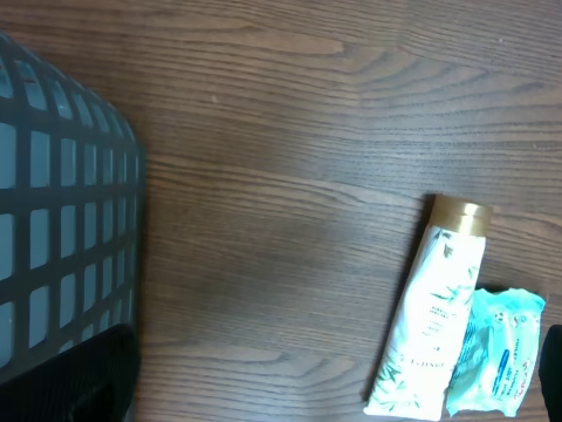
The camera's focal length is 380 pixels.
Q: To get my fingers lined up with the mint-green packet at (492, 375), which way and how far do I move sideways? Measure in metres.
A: 0.138 m right
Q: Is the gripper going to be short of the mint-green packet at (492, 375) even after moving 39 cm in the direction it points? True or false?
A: False
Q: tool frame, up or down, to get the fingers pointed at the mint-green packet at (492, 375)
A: Down
